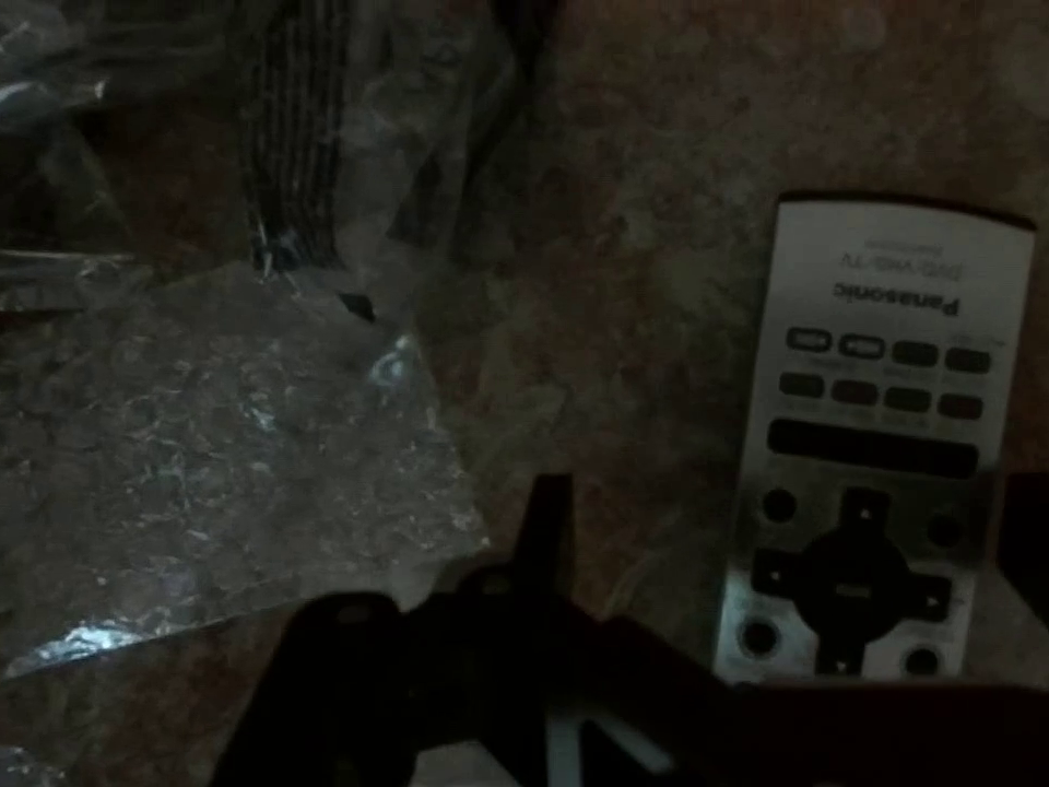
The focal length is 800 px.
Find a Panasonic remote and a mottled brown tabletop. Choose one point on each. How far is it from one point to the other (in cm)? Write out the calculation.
Panasonic remote: at (873, 443), depth: about 15.0 cm
Mottled brown tabletop: at (614, 360), depth: about 18.0 cm
Offset across the image: about 5.2 cm
Depth offset = 18.0 - 15.0 = 3.0 cm
Total distance = sqrt(offset across the image^2 + depth offset^2) = sqrt(5.2^2 + 3.0^2) = 6.0 cm
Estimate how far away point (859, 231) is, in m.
0.148
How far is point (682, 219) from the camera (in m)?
0.177
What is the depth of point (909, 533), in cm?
15.0
